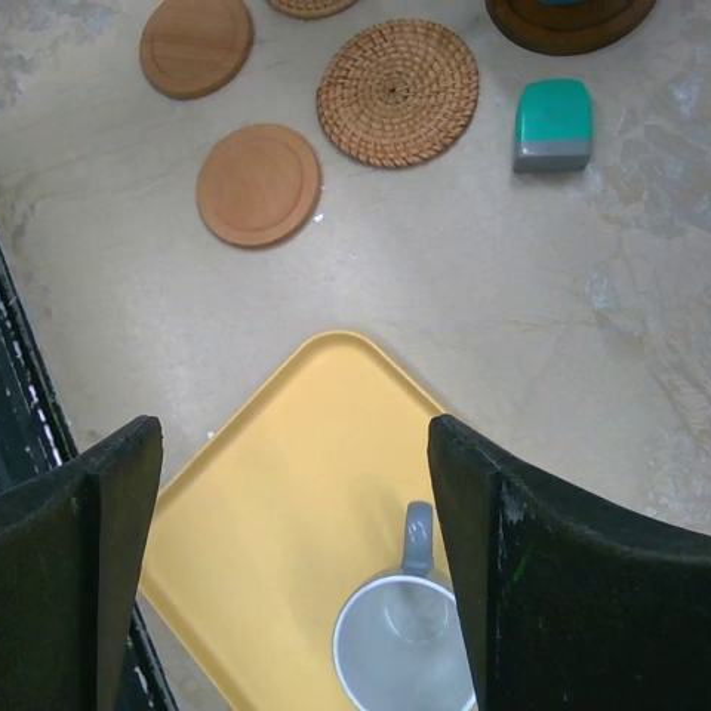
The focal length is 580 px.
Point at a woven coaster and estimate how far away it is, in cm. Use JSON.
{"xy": [399, 89], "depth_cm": 39.1}
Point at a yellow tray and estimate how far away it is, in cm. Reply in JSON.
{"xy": [283, 514], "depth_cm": 37.3}
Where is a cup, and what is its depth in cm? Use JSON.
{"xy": [399, 652], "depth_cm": 32.2}
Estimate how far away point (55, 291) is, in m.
0.441
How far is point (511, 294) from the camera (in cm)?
36.0
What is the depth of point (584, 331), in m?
0.347
